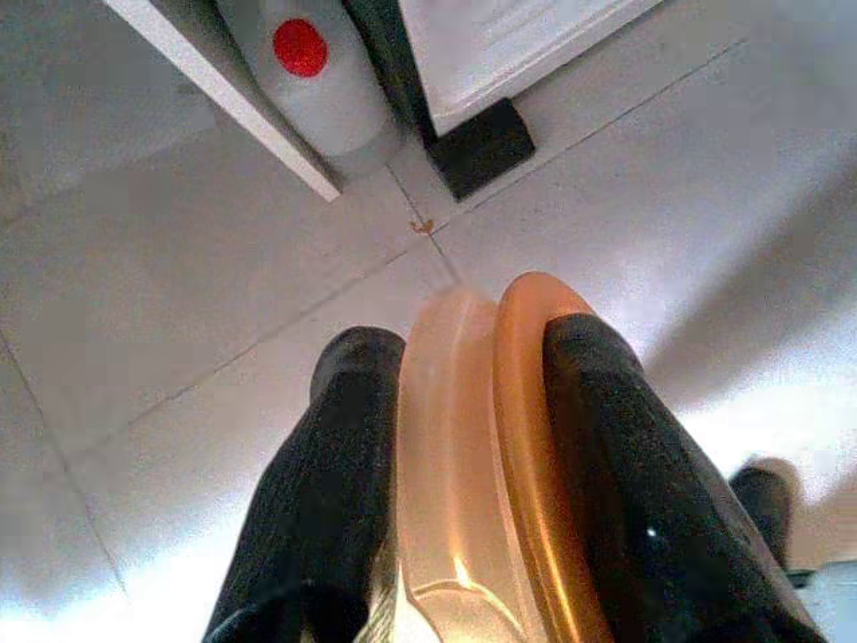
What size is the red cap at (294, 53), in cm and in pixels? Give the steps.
Actual size ≈ 4.0 cm
Opposite edges: (281, 65), (319, 32)
Size in the image = √((319 - 281)² + (65 - 32)²) = 50 px
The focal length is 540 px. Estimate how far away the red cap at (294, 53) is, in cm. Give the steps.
Distance = focal length × actual size / size in the image = 540 × 4.0 / 50 = 43.2 cm
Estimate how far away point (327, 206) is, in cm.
64.1
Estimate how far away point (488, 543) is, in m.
0.067
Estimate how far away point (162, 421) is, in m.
0.638
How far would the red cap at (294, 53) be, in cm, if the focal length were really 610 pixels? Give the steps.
Distance = focal length × actual size / size in the image = 610 × 4.0 / 50 = 48.8 cm
